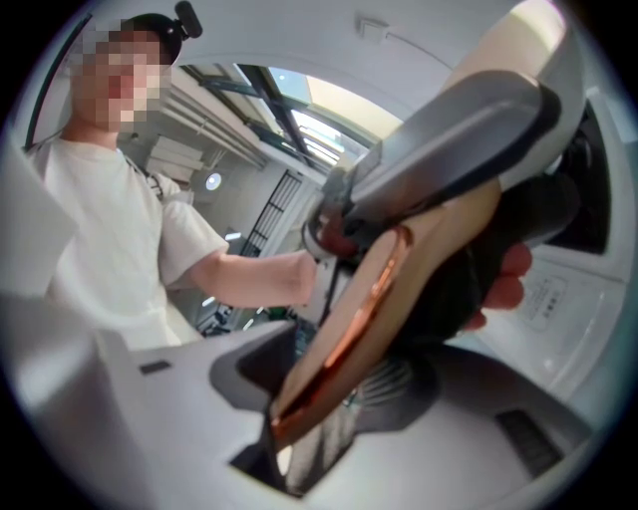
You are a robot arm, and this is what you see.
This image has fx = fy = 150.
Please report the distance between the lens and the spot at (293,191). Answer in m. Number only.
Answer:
5.79
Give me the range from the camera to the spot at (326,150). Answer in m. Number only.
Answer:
2.37
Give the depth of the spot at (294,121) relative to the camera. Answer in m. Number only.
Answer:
1.87
